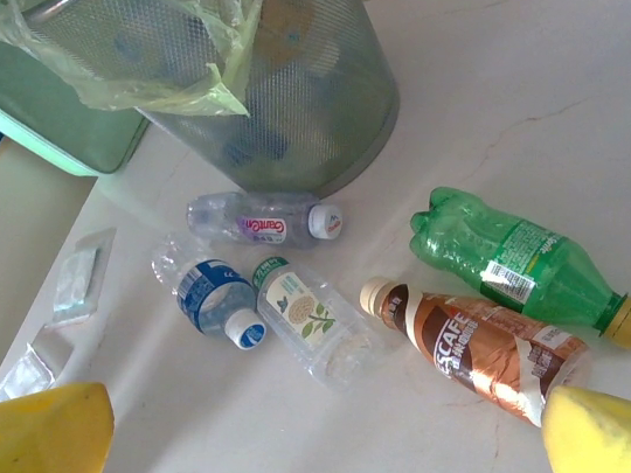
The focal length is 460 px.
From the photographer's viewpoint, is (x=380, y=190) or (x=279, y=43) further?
(x=380, y=190)

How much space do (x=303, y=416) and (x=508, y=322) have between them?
0.619 ft

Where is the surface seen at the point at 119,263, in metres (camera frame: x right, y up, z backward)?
(-0.260, -0.036, -0.612)

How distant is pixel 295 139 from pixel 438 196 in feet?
0.455

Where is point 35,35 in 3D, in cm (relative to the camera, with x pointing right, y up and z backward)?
(-17.3, 12.4, -28.5)

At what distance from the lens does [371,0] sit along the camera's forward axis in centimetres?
60.8

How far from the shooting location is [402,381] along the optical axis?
350 mm

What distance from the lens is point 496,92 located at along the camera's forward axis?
435 millimetres

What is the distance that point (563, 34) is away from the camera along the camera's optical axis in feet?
1.402

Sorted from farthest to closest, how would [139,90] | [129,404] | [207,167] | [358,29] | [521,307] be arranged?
[207,167]
[129,404]
[358,29]
[139,90]
[521,307]

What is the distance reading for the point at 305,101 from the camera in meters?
0.378

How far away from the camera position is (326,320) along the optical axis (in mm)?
336

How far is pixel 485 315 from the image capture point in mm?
287

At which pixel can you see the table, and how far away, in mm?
[324, 454], 353 mm

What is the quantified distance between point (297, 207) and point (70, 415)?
35.3cm

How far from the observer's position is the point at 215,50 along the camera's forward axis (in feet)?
1.019

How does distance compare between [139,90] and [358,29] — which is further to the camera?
[358,29]

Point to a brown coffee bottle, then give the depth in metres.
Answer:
[482, 355], 0.273 metres

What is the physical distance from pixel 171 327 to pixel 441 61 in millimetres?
412
